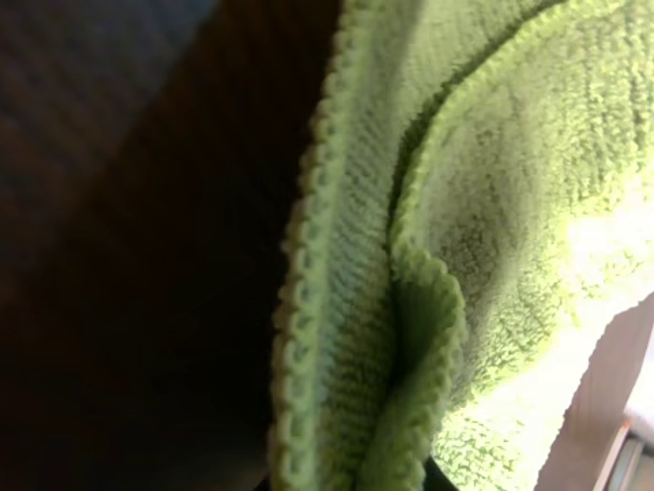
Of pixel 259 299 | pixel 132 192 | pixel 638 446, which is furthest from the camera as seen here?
pixel 638 446

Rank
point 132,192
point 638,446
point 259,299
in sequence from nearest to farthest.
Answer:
point 132,192 < point 259,299 < point 638,446

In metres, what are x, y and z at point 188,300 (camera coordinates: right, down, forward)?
(-0.021, 0.008, 0.067)

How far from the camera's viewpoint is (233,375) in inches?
3.06

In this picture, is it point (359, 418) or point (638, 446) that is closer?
point (359, 418)

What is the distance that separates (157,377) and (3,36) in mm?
47

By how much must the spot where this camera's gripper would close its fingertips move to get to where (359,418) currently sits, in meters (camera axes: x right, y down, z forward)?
(0.002, -0.006, -0.024)

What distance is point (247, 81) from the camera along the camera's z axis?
0.063 m

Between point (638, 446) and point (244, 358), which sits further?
point (638, 446)

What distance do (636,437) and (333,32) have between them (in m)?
1.407

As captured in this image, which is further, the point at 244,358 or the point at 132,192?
the point at 244,358

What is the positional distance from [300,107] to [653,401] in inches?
46.78

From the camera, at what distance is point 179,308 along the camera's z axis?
0.066 meters

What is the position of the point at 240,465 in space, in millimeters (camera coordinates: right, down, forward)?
(-17, 43, 86)

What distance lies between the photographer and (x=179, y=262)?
6.4 centimetres

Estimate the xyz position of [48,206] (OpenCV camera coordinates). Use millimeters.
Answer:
(-31, -4, 50)

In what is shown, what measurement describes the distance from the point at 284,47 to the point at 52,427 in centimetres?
6.1

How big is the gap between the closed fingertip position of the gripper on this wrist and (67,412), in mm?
53

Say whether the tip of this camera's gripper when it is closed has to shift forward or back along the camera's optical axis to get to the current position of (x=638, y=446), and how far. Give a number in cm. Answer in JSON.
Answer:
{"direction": "forward", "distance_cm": 98.7}

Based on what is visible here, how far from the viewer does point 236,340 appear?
7.6 cm

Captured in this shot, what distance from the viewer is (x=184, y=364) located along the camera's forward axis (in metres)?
0.070

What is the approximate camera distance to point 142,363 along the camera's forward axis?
0.212 ft

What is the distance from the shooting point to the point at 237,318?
0.244ft

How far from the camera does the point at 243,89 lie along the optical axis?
0.063 meters
